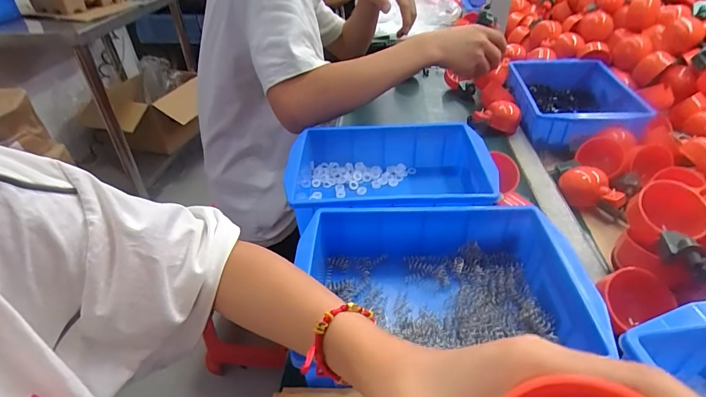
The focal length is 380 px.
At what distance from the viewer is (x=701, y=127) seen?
2.047 ft

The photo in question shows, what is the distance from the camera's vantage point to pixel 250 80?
23.96 inches

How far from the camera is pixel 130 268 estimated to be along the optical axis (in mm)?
247

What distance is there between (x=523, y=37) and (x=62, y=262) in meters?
1.055

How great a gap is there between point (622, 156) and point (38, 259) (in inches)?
25.90

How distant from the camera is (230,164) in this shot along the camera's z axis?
72.7 cm

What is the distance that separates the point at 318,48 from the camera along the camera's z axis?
0.597 m

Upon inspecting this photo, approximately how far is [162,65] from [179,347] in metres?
1.636

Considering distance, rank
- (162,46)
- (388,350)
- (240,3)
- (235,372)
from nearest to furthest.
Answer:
(388,350)
(240,3)
(235,372)
(162,46)

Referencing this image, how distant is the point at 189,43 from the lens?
1.682 meters

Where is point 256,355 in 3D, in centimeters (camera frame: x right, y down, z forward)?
(-25.7, 42.1, 100.7)

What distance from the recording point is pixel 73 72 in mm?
1432

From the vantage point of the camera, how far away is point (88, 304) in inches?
9.15

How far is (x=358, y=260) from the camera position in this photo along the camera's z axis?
0.434 metres

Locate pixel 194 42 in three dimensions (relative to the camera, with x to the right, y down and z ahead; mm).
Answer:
(-691, -681, 1644)

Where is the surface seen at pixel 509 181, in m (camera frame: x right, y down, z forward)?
(0.212, -0.023, 0.513)

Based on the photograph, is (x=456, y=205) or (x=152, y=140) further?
(x=152, y=140)

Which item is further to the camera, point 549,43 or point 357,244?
point 549,43

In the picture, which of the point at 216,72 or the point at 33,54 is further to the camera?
the point at 33,54

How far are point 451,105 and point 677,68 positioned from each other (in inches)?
16.17

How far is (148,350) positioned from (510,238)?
35.9 cm

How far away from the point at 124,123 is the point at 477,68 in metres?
1.532

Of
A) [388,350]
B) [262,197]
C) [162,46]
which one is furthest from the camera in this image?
[162,46]
